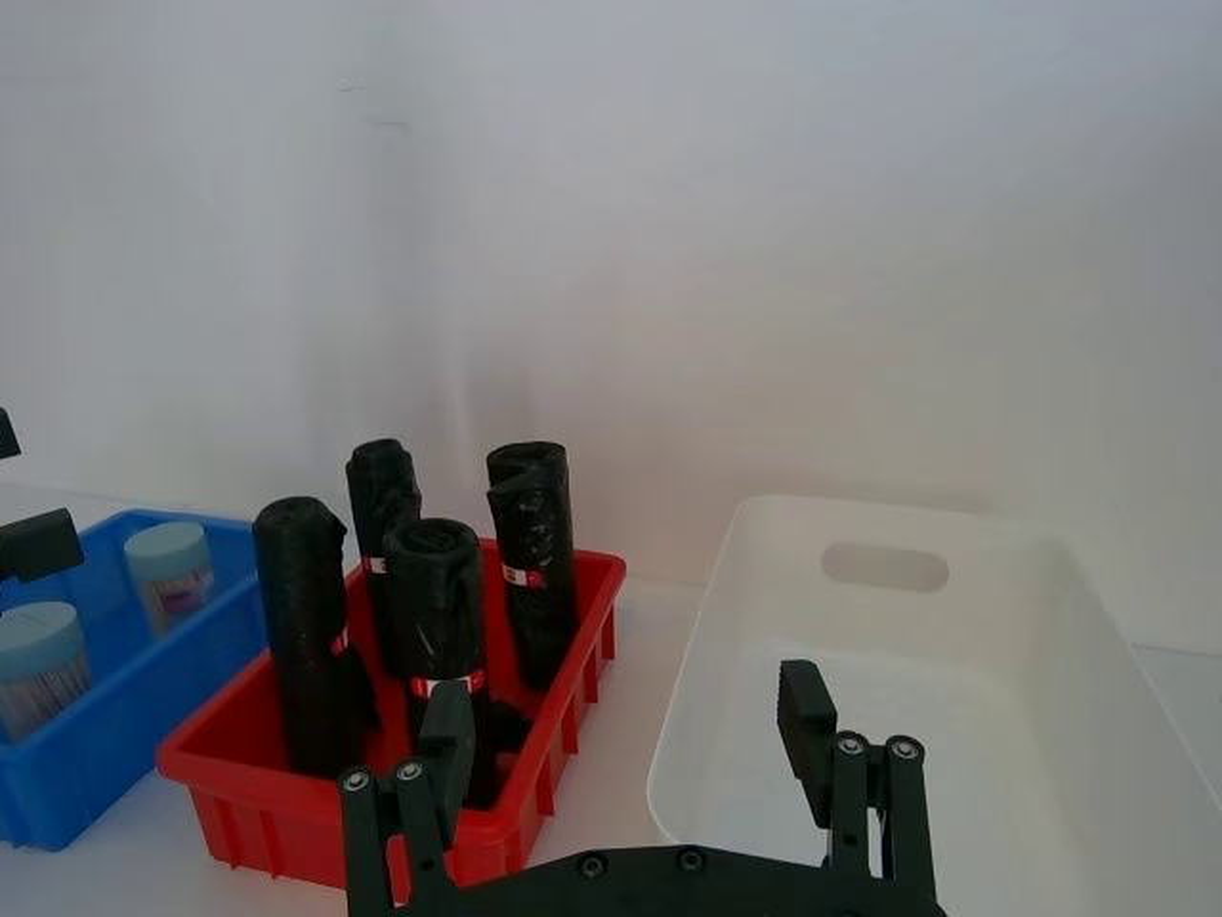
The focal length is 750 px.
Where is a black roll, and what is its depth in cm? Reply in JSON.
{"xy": [527, 472], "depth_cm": 42.7}
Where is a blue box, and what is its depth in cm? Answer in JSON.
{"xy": [62, 778], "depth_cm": 37.0}
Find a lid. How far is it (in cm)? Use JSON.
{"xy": [41, 635], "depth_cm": 41.2}
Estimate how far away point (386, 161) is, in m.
0.555
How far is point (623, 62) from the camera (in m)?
0.486
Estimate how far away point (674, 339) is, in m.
0.545
